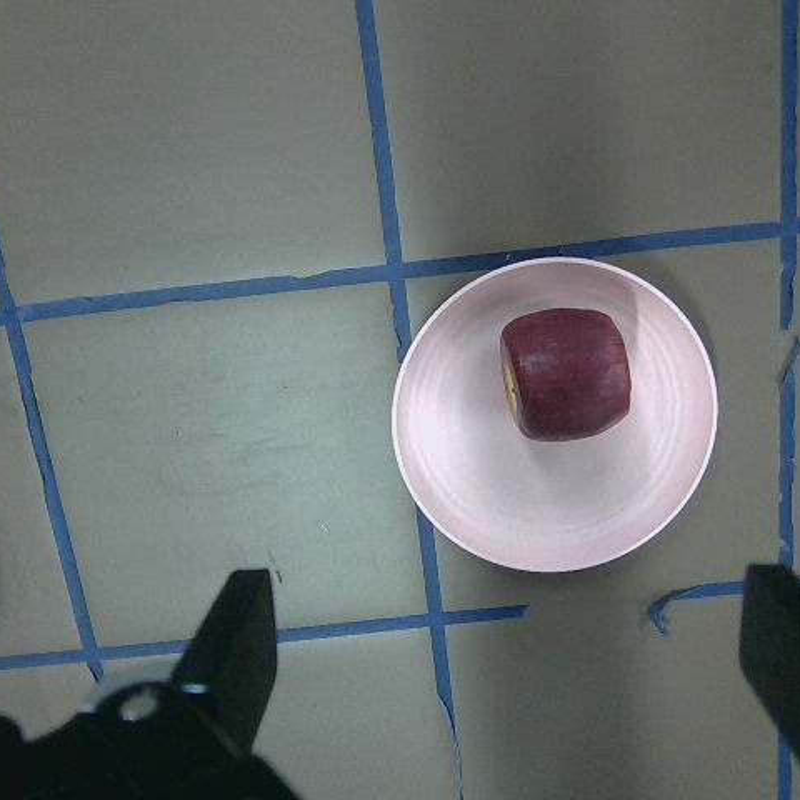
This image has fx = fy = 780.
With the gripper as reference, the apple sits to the right.
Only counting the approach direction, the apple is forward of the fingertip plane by 10.3in.
